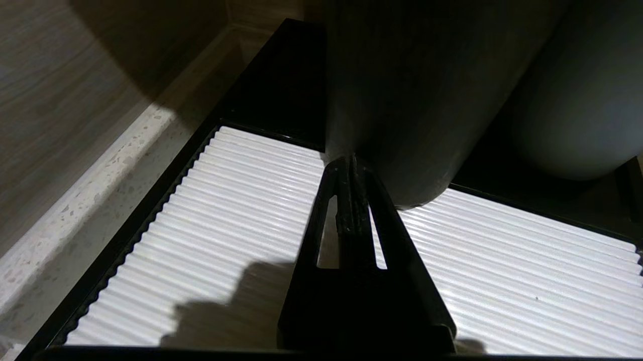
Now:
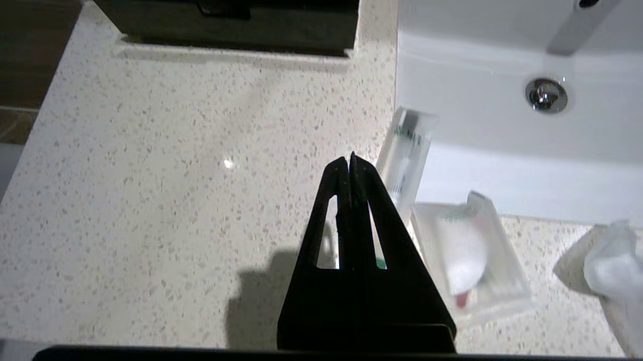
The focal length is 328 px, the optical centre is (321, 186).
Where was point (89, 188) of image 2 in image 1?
out of view
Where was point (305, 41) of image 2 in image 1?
out of view
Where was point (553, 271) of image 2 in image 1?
out of view
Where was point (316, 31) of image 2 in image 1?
out of view
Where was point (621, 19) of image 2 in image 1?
out of view
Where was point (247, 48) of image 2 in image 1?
out of view
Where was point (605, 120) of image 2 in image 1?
out of view
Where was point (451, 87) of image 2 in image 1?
out of view
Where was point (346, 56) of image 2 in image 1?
out of view
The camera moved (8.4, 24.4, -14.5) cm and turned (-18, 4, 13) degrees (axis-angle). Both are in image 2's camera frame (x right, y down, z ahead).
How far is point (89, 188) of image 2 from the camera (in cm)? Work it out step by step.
Match in image 1: out of view, so can't triangulate
Depth ≈ 26.8 cm
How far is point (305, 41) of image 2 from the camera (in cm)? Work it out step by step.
Match in image 1: out of view, so can't triangulate
Depth ≈ 28.3 cm
